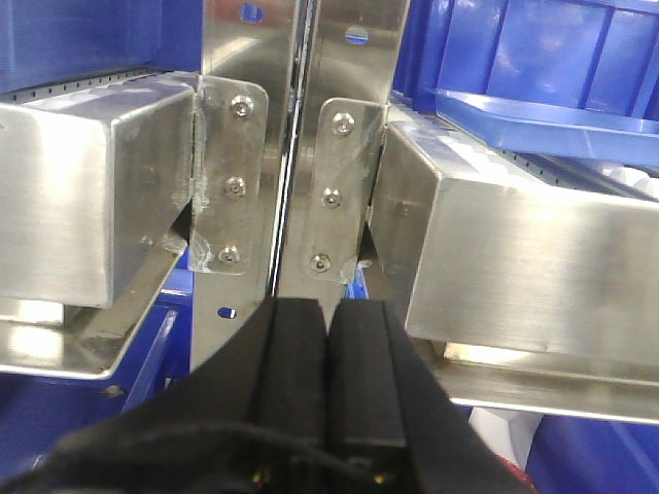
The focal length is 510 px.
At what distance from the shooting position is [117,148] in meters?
0.178

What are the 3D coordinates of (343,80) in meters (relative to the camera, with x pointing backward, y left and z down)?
(-0.291, -0.015, -0.082)

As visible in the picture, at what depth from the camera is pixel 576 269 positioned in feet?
0.651

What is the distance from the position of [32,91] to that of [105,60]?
0.510 feet

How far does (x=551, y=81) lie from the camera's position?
728 mm

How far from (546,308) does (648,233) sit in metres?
0.047

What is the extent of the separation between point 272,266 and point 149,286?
0.297 ft

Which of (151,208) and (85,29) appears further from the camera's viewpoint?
(85,29)

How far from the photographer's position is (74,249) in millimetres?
184

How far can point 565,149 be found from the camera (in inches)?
17.87

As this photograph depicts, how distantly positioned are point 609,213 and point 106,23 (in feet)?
1.691

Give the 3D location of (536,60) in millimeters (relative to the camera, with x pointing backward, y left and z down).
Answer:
(-715, -306, -230)

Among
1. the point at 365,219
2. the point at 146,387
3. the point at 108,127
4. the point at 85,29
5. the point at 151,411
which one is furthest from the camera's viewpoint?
the point at 146,387

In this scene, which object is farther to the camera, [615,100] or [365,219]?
[615,100]

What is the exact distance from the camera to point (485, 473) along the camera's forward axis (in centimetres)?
6.2

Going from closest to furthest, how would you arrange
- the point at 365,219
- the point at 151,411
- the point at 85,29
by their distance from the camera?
the point at 151,411, the point at 365,219, the point at 85,29

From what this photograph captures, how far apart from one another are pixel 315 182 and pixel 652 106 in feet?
1.955

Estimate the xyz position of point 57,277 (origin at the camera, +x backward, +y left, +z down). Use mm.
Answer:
(-185, 94, 19)

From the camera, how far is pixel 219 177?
1.012ft

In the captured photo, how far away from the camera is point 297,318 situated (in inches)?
4.01

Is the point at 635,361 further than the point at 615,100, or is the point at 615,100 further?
the point at 615,100

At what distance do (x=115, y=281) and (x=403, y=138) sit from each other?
0.489ft

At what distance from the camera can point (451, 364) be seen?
24.1 cm
